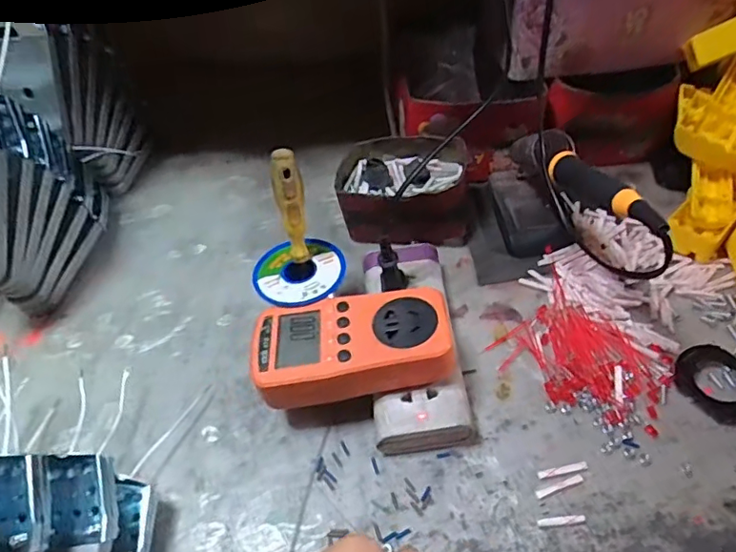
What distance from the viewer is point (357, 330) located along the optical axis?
0.35 metres

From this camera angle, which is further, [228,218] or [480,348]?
[228,218]

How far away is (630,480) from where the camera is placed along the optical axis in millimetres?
319

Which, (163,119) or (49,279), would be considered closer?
(49,279)

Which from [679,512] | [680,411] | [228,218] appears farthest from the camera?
[228,218]

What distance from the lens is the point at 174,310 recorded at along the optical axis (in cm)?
46.2

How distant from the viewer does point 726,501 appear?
0.30 m

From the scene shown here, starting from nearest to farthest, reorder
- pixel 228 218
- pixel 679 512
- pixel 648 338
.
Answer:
1. pixel 679 512
2. pixel 648 338
3. pixel 228 218

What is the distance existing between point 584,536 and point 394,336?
165 mm

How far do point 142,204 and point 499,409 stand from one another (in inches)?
16.48

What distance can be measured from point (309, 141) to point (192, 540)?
510mm

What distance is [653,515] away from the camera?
302 millimetres

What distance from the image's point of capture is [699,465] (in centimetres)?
31.7

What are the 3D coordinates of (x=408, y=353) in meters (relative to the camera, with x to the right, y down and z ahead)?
(0.026, 0.048, 0.330)

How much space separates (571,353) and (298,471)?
210 mm

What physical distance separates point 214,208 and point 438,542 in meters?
0.39

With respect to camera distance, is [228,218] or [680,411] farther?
[228,218]

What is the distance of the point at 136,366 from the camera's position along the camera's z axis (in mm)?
426

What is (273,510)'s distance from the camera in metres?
0.33

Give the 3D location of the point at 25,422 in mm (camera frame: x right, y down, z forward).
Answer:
(-242, 106, 400)

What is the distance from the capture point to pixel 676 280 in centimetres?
42.5

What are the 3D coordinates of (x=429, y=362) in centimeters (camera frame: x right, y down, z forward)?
(3.9, 5.4, 33.0)

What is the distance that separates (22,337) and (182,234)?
0.16 meters
